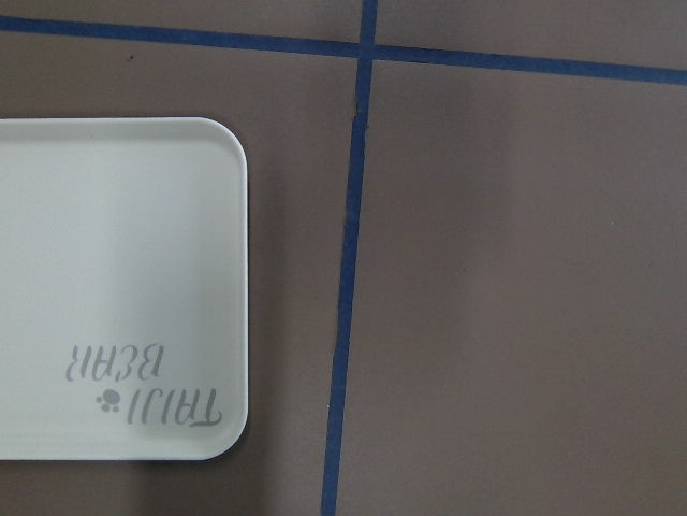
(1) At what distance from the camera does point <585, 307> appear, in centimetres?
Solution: I'd estimate 34.4 centimetres.
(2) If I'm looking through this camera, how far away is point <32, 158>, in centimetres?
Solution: Point <32, 158> sits about 33.7 centimetres away.
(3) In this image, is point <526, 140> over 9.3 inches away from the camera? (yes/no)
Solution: Yes.
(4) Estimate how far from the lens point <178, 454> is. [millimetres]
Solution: I'd estimate 335 millimetres.
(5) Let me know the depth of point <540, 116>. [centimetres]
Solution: Depth: 34.4 centimetres.
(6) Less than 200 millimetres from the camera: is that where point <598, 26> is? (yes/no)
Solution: No.
